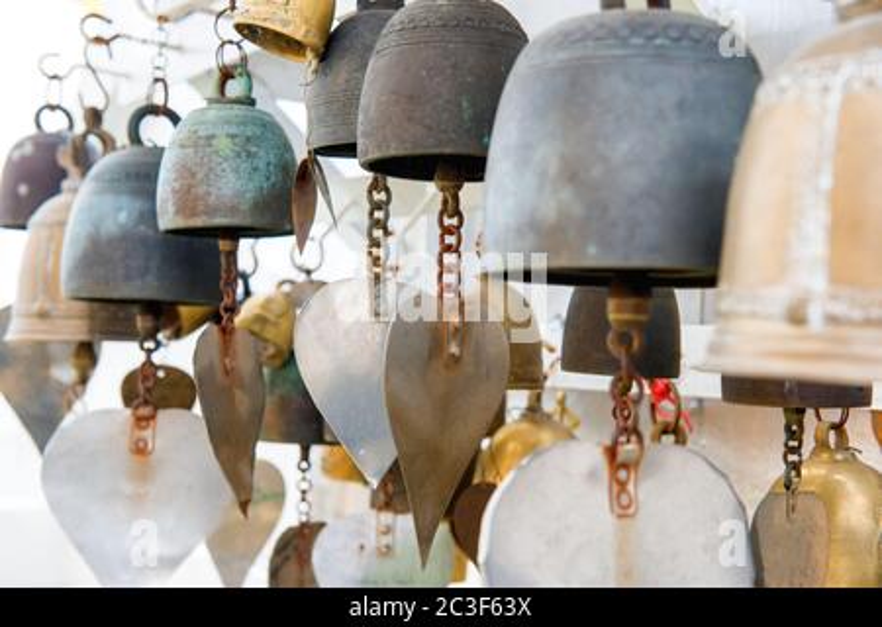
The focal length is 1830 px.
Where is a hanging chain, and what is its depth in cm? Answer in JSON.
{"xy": [451, 265], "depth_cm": 112.6}
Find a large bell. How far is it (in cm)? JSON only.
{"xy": [132, 236], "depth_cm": 123.2}
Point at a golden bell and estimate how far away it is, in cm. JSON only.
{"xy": [520, 441], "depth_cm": 142.2}
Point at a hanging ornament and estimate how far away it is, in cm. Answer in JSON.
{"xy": [249, 530], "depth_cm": 154.0}
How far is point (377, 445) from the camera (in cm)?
115.3
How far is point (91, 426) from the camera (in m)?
1.218
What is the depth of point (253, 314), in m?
1.453
